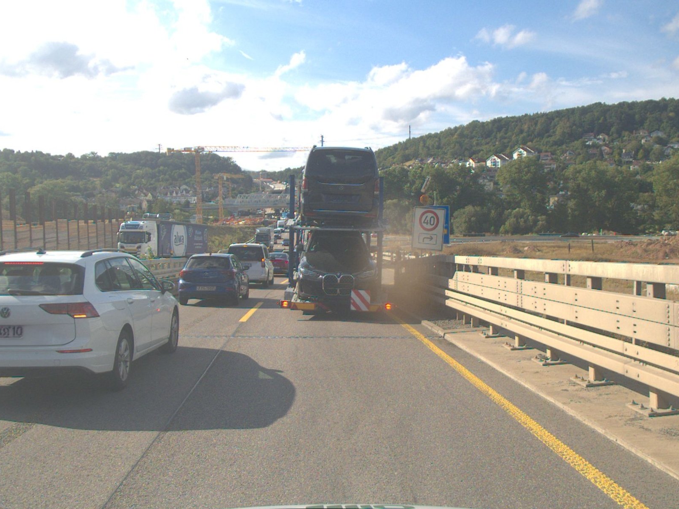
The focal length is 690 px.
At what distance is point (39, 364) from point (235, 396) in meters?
1.96

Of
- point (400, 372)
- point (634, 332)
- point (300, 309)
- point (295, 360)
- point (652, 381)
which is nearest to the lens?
point (652, 381)

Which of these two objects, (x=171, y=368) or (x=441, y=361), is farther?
(x=441, y=361)

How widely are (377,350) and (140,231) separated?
163 ft

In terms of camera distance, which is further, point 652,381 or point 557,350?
point 557,350

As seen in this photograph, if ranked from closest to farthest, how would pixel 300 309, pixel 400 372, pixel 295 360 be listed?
pixel 400 372
pixel 295 360
pixel 300 309

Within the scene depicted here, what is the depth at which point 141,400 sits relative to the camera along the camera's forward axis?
6897 millimetres

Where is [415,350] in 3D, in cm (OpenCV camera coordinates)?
(117, 141, 1055)

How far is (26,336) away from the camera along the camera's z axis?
6288 millimetres

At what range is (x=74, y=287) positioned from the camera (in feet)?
21.0

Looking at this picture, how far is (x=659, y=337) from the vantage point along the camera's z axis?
602 centimetres

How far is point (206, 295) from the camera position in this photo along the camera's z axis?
19.0m

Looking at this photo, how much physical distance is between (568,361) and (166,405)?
201 inches

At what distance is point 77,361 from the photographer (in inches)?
248

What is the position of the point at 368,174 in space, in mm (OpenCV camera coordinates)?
(660, -1690, 15296)

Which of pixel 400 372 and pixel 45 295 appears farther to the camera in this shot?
pixel 400 372

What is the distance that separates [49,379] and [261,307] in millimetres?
12510

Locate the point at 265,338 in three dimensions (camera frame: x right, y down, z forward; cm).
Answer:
(-127, 138, 1172)

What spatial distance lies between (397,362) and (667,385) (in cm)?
401

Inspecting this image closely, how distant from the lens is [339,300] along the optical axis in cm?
1651

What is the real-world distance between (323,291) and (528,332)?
6.34 metres

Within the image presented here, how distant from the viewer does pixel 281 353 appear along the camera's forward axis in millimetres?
10118

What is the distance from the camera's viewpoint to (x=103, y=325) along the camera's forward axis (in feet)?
21.9
